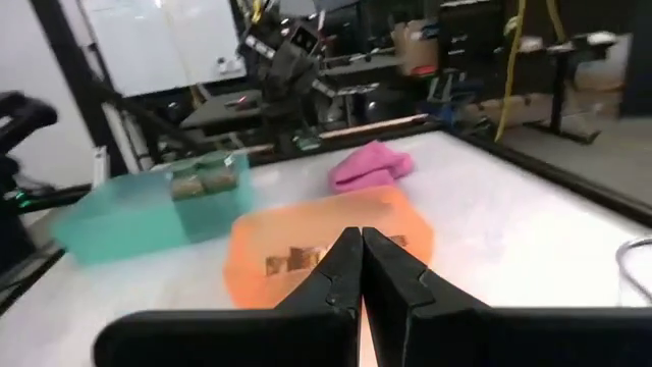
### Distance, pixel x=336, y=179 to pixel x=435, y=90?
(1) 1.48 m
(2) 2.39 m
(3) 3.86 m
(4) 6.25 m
(2)

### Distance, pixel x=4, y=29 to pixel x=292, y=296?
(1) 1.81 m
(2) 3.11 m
(2)

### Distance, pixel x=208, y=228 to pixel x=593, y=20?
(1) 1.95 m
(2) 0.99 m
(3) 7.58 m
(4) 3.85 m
(4)

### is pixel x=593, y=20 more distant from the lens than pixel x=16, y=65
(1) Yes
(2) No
(1)

